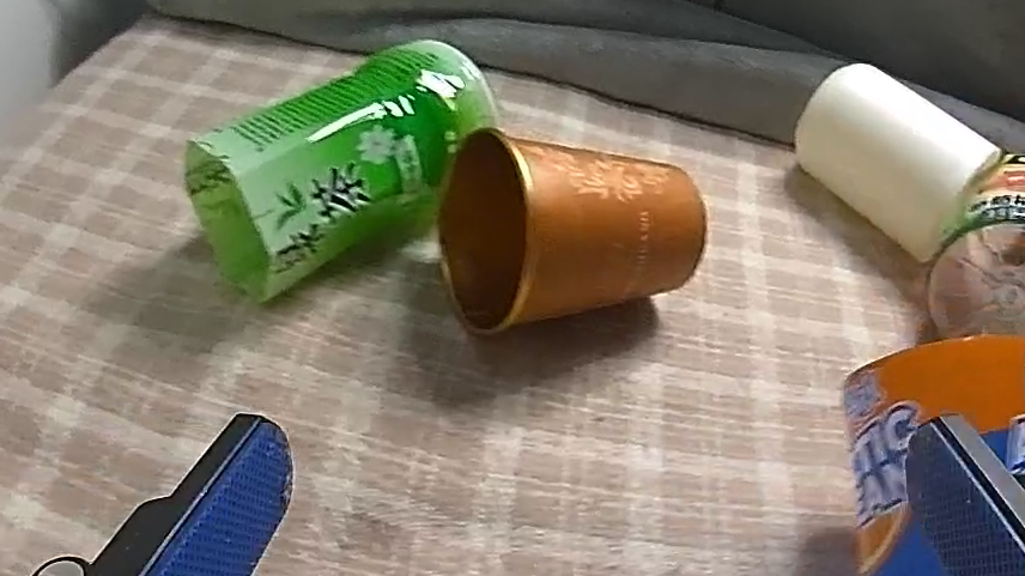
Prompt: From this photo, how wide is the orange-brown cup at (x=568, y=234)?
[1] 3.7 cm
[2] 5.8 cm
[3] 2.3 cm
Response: [2]

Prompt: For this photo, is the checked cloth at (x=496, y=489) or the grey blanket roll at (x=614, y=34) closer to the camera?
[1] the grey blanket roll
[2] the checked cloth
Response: [2]

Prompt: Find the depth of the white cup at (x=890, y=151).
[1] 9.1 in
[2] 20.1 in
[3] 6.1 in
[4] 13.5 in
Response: [4]

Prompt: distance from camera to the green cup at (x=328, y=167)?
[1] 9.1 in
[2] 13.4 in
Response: [1]

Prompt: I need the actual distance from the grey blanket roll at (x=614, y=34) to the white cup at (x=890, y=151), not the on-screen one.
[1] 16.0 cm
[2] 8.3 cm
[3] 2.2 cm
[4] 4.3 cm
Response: [1]

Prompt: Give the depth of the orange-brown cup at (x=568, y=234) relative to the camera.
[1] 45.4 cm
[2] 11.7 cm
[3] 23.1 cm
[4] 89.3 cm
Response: [3]

